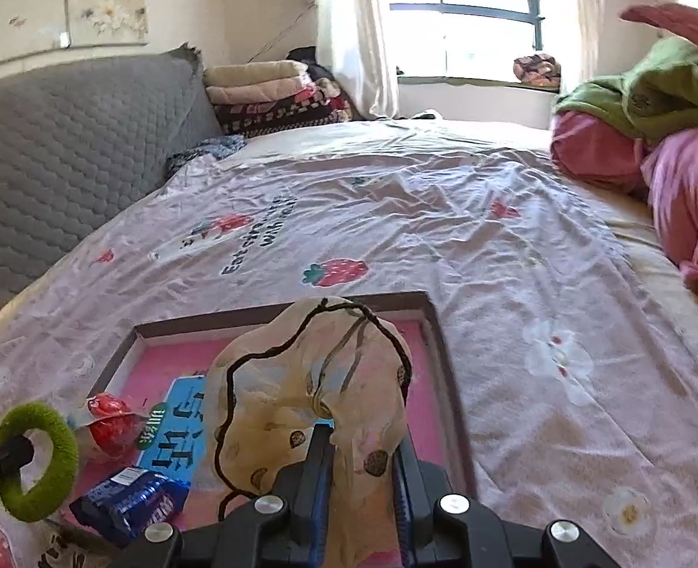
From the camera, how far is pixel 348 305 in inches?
4.73

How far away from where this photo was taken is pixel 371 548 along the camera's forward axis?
87mm

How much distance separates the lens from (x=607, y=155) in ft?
2.006

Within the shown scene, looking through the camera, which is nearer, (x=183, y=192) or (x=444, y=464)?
(x=444, y=464)

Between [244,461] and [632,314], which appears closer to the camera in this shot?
[244,461]

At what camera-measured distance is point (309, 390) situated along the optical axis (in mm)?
112

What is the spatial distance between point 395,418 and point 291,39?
2881 millimetres

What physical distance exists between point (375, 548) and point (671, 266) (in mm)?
568

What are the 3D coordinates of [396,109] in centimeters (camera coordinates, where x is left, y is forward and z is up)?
(-32.4, 239.4, 127.1)

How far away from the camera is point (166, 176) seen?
1.208 meters

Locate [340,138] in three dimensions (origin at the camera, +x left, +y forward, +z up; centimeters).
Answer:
(3.4, 125.2, 53.6)

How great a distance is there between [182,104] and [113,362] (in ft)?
4.763

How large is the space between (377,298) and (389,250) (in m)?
0.150

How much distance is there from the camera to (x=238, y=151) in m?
1.381

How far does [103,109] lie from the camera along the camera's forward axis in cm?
89.4

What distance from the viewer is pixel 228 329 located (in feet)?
1.109

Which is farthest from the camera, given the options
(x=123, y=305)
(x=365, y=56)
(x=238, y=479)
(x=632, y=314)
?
(x=365, y=56)

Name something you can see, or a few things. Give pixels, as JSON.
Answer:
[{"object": "green ring", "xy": [62, 448]}]
